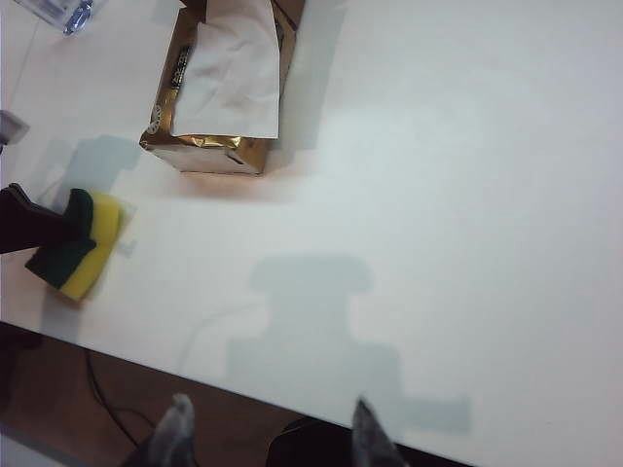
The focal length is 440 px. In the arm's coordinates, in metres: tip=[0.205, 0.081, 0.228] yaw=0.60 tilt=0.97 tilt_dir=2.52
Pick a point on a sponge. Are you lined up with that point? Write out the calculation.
Sponge: pixel (70, 265)
Spot straight below the gripper: (455, 397)
Offset right in the picture ≈ -0.353 m
Offset up in the picture ≈ 0.113 m
Picture right, in the arm's axes = (cos(yaw), sin(yaw)) = (cos(0.60), sin(0.60)) = (0.825, 0.565)
Picture up, in the arm's axes = (-sin(yaw), cos(yaw)) = (-0.565, 0.825)
Move = offset right × picture right + offset up × picture up = -0.353 × (0.825, 0.565) + 0.113 × (-0.565, 0.825) = (-0.355, -0.106) m
New position = tip + move = (0.205, 0.081) + (-0.355, -0.106) = (-0.150, -0.025) m
Length of the move = √((-0.355)² + (-0.106)²) = 0.370 m
Lined up (within 0.02 m)? 0.370 ≥ 0.02, so no
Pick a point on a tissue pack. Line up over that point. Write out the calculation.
Tissue pack: pixel (191, 153)
Spot straight below the gripper: (455, 397)
Offset right in the picture ≈ -0.189 m
Offset up in the picture ≈ 0.185 m
Picture right, in the arm's axes = (cos(yaw), sin(yaw)) = (cos(0.60), sin(0.60)) = (0.825, 0.565)
Picture up, in the arm's axes = (-sin(yaw), cos(yaw)) = (-0.565, 0.825)
Move = offset right × picture right + offset up × picture up = -0.189 × (0.825, 0.565) + 0.185 × (-0.565, 0.825) = (-0.260, 0.046) m
New position = tip + move = (0.205, 0.081) + (-0.260, 0.046) = (-0.055, 0.127) m
Length of the move = √((-0.260)² + 0.046²) = 0.264 m
Lined up already (within 0.02 m)? 0.264 ≥ 0.02, so no
